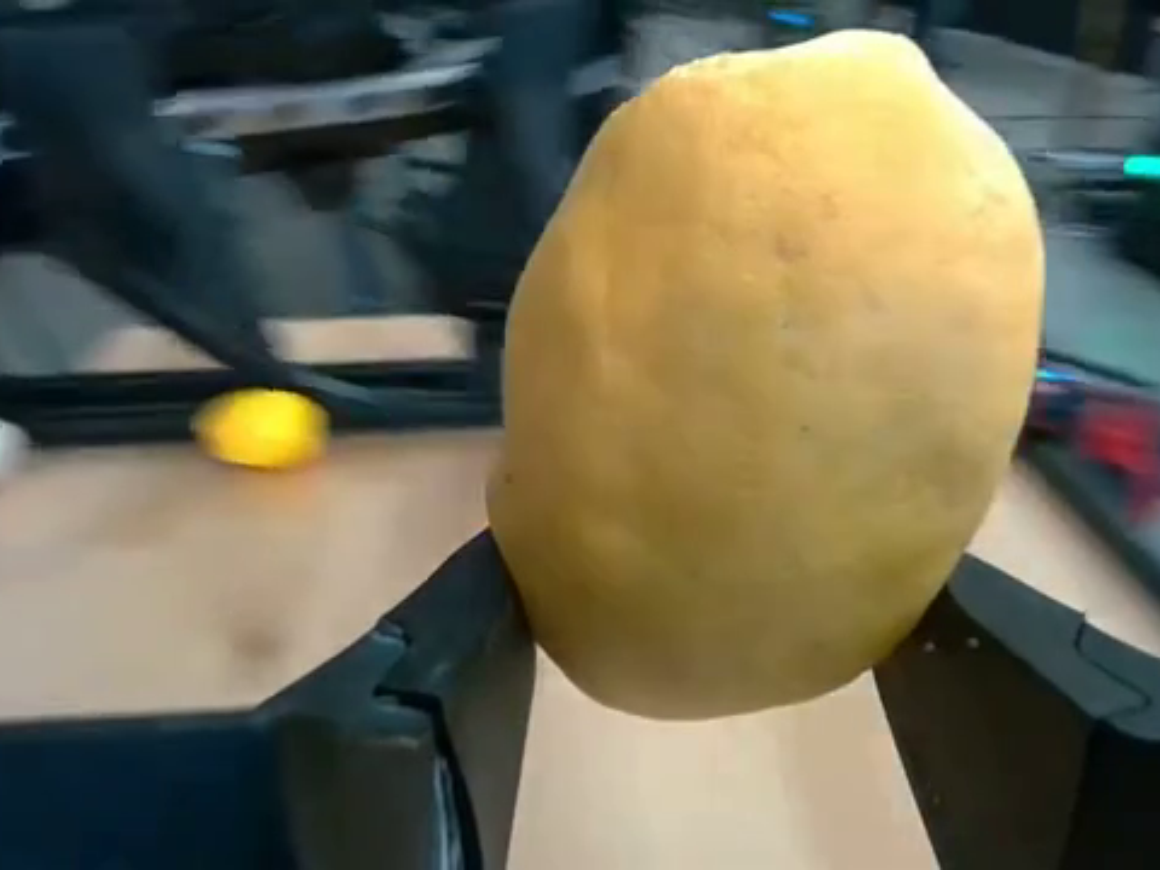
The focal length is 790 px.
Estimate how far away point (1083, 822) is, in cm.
6.0
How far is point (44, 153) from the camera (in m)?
0.168
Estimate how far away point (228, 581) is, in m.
0.447
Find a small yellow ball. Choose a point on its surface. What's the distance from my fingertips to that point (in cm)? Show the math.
Where the fingertips would meet: at (694, 566), depth ≈ 10.9 cm
Small yellow ball: at (259, 426), depth ≈ 52.6 cm
Forward = object depth - fingertip depth = 52.6 - 10.9 = 41.7 cm
Right of the fingertips ≈ -25.1 cm
Down from the fingertips ≈ -2.2 cm
Distance = sqrt(forward^2 + right^2 + down^2) = sqrt(41.7^2 + (-25.1)^2 + (-2.2)^2) = 48.7 cm
